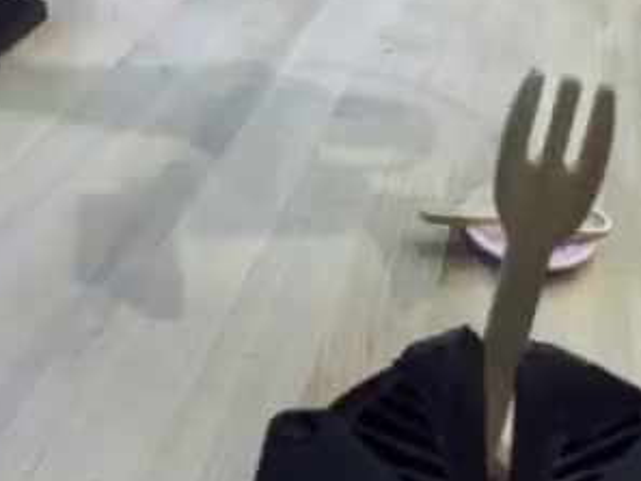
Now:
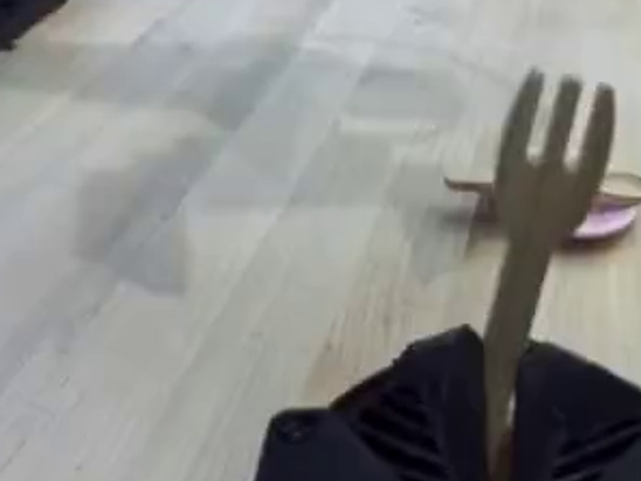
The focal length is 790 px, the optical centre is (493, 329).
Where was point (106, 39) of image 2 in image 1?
[89, 61]
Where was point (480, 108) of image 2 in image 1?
[449, 140]
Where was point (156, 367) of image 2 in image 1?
[159, 389]
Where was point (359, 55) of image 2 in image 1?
[334, 83]
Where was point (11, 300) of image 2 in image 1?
[17, 323]
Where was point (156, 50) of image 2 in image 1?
[138, 72]
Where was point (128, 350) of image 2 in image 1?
[131, 372]
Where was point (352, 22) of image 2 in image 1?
[326, 49]
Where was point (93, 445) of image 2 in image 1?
[105, 462]
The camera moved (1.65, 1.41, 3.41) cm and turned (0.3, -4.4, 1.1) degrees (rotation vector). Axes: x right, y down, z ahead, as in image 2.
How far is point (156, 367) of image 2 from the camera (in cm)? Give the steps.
Match in image 1: (159, 389)
Lens distortion: small
Corrected for the turn = (159, 389) rotated by (-0.3, 4.4, -1.1) degrees = (229, 397)
Disparity in x = 229 - 156 = 73 px
Pixels from centre = 229 - 493 = -264 px
Depth = (focal length * move right - pixels from centre * move ahead) / disparity = (790 * 1.65 - (-264) * 3.41) / 73 = (1303.5 - (-900.24)) / 73 = 2203.74 / 73 = 30.2 cm
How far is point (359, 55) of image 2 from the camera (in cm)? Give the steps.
Match in image 1: (334, 83)
Lens distortion: small
Corrected for the turn = (334, 83) rotated by (-0.3, 4.4, -1.1) degrees = (392, 93)
Disparity in y = 93 - 55 = 38 px
Pixels from centre = 93 - 329 = -236 px
Depth = (focal length * move down - pixels from centre * move ahead) / disparity = (790 * 1.41 - (-236) * 3.41) / 38 = (1113.9 - (-804.76)) / 38 = 1918.66 / 38 = 50.5 cm
